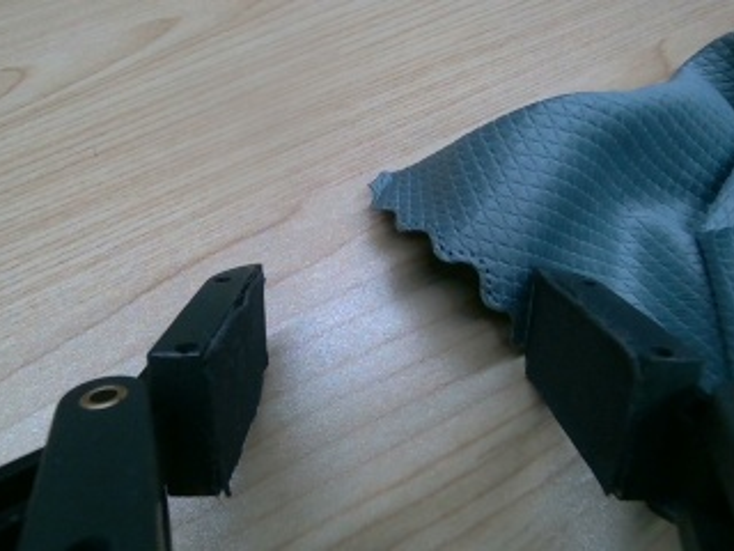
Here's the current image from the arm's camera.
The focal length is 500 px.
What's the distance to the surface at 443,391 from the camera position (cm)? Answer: 10.5cm
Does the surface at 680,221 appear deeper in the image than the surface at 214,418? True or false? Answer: True
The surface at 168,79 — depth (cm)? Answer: 15.2cm
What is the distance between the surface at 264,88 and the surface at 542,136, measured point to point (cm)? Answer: 9.0cm
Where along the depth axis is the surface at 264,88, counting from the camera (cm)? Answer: 15.1cm
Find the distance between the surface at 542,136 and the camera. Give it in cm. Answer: 9.6cm
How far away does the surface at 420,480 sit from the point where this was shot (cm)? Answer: 9.6cm
